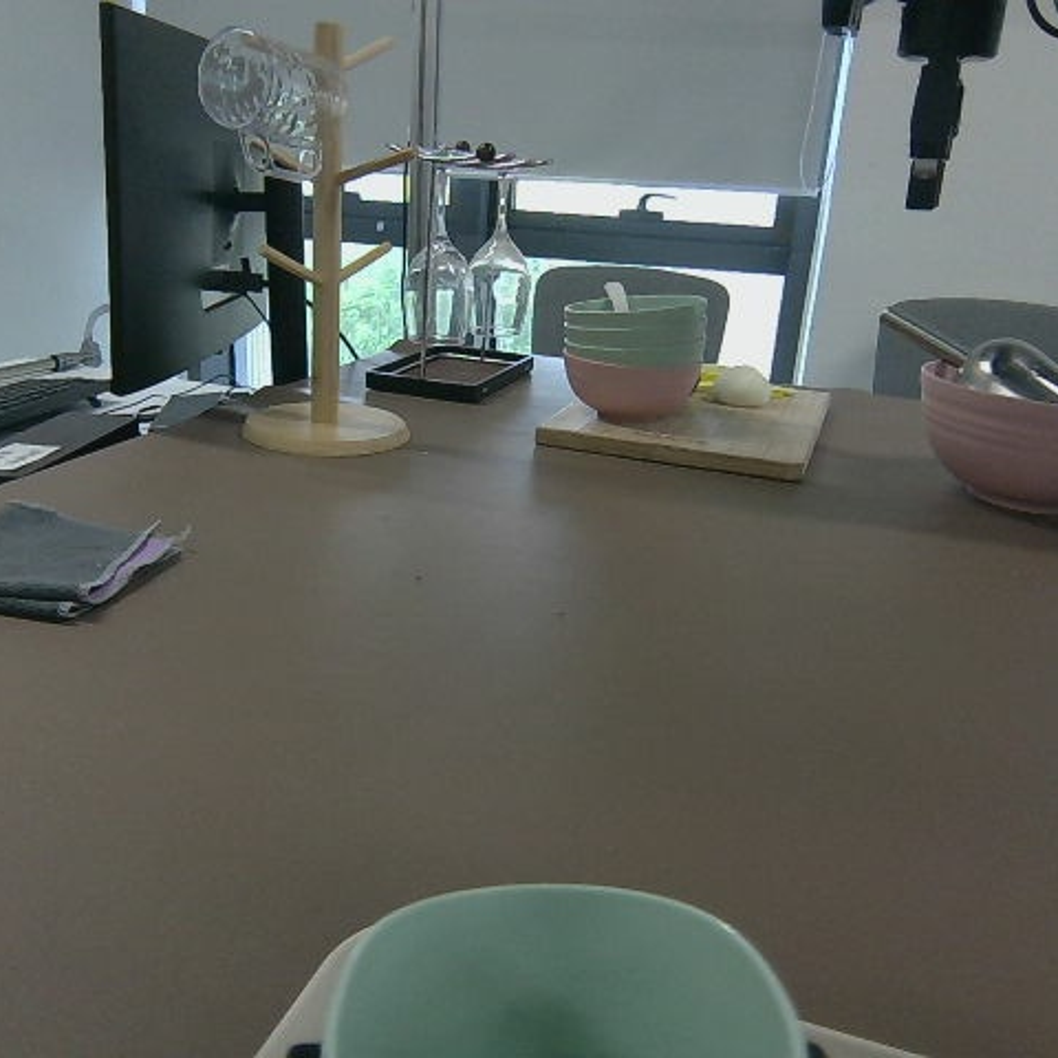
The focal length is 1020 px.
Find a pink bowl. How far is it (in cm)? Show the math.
Location: (620, 391)
Edge pixels: (571, 386), (690, 394)
Apparent span = sqrt((690 - 571)**2 + (394 - 386)**2) = 119 px
True span ~ 11.0 cm
Depth = focal length * true span / apparent span = 1020 * 11.0 / 119 = 94.3 cm
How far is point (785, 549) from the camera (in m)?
0.700
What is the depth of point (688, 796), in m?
0.417
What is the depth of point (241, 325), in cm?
114.7
